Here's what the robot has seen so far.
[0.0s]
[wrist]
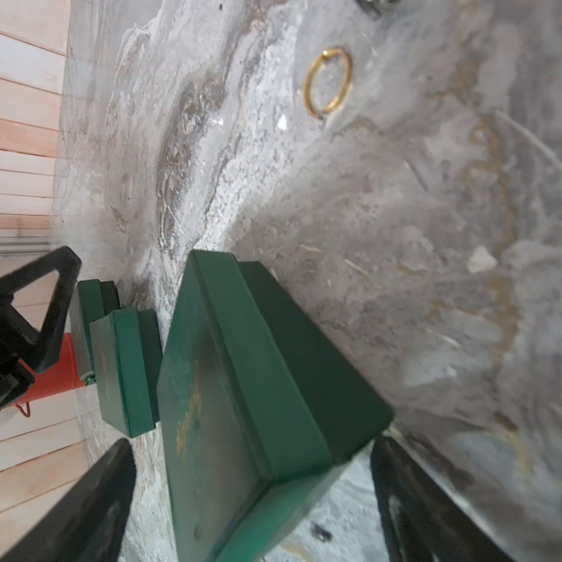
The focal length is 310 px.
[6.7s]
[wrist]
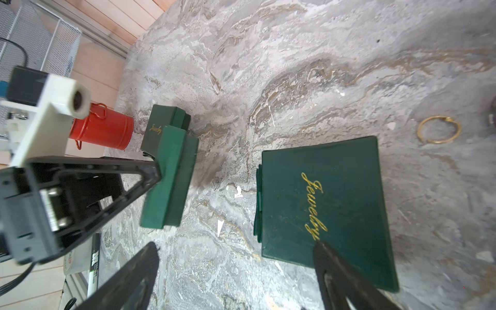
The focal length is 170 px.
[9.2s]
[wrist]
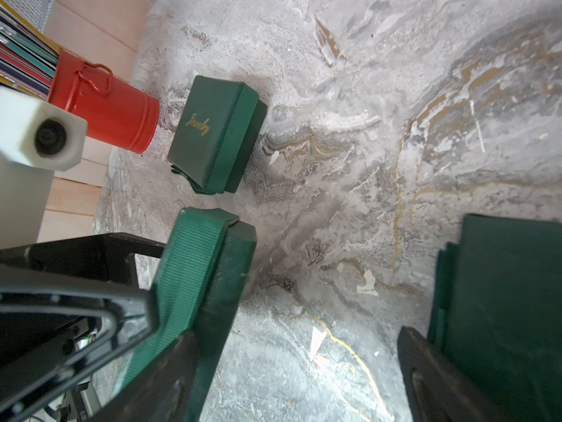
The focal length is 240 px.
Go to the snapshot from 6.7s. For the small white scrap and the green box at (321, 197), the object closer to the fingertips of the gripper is the green box.
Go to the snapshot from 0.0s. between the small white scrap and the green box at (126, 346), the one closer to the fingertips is the small white scrap.
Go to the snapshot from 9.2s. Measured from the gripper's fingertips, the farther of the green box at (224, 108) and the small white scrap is the green box.
